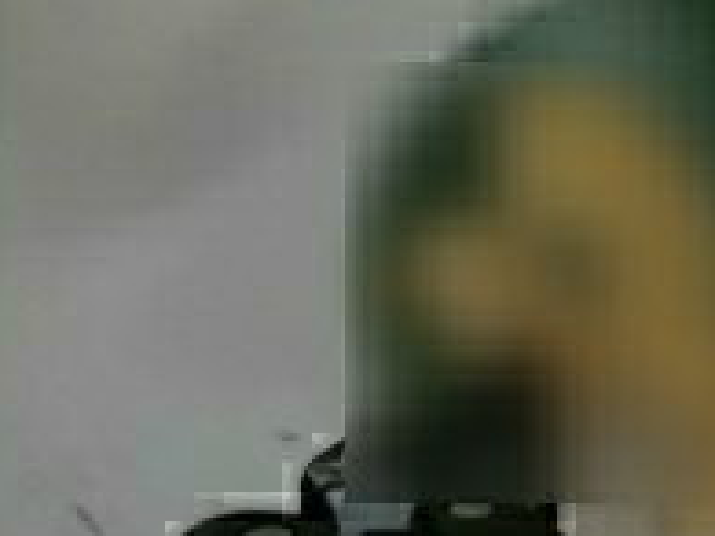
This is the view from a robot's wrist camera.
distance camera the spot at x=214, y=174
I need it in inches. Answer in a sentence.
That's 10.5 in.
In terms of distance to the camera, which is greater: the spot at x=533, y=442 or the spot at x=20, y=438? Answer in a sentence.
The spot at x=20, y=438 is further away.
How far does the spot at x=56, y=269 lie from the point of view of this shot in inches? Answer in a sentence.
It's 10.5 in away.
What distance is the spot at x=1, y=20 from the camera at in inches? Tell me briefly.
About 10.9 in.
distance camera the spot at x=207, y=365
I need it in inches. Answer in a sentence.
I'd estimate 10.3 in.
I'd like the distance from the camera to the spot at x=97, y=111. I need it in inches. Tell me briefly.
Approximately 10.7 in.
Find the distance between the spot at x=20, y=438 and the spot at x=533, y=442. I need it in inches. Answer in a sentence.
It's about 6.5 in.
